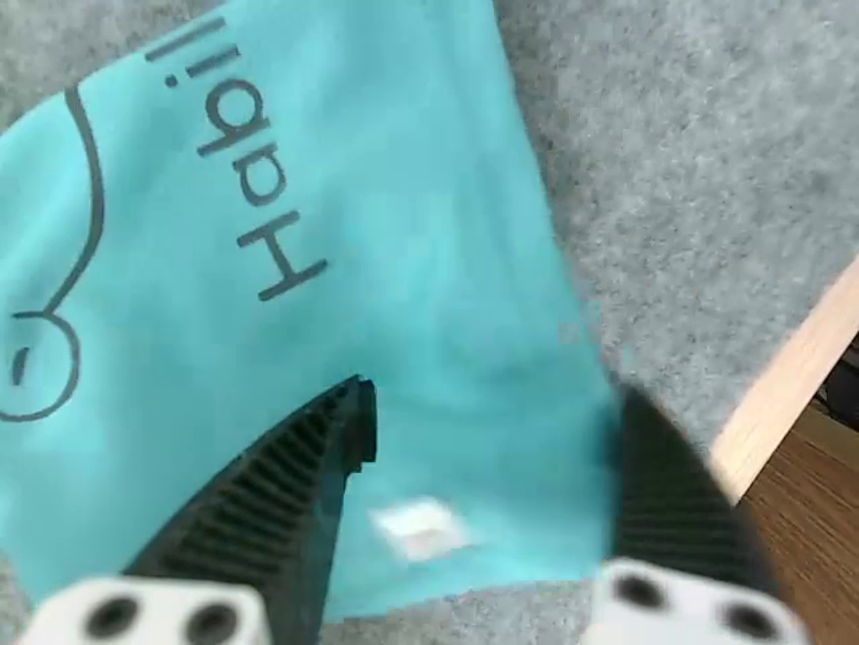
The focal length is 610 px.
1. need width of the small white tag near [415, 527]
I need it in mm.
21 mm
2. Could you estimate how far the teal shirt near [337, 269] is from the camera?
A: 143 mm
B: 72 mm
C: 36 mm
A
